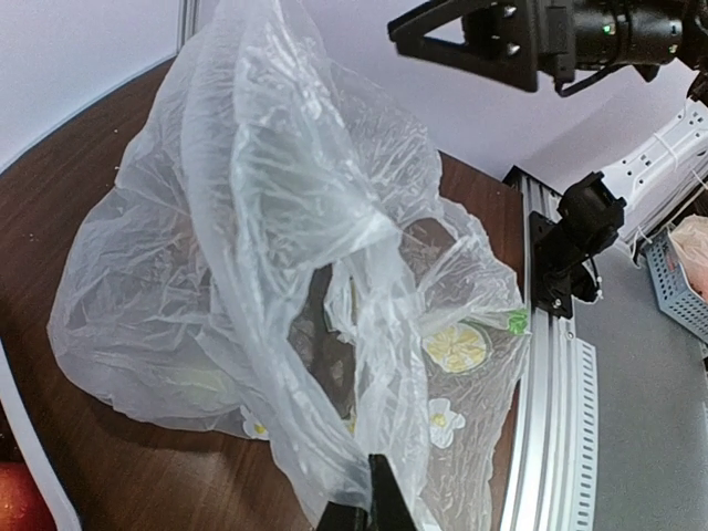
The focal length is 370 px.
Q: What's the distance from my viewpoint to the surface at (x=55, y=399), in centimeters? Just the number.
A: 22.6
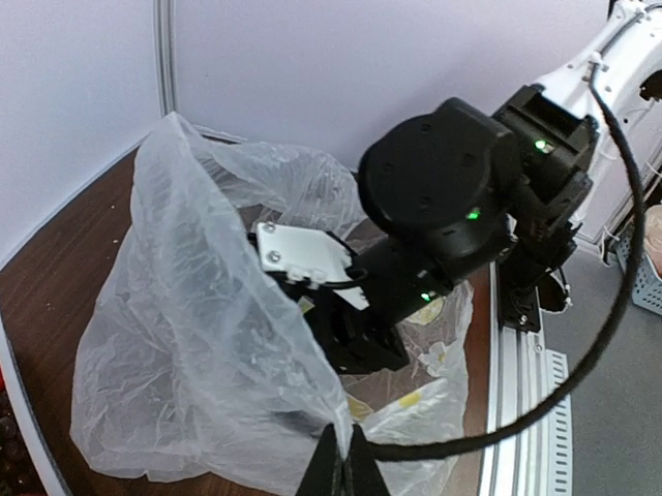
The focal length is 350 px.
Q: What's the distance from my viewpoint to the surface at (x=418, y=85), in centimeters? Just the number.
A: 54.0
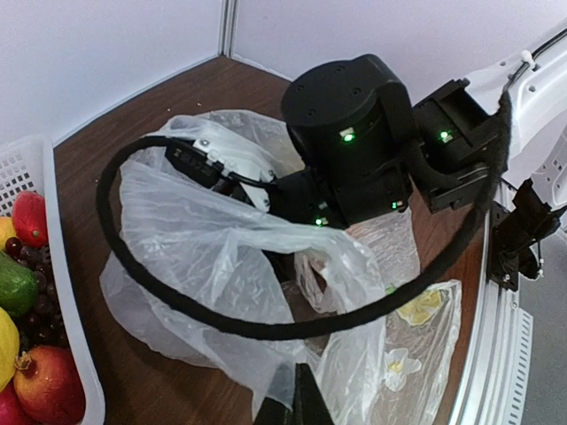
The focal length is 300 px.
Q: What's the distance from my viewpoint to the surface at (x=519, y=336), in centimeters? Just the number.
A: 33.7
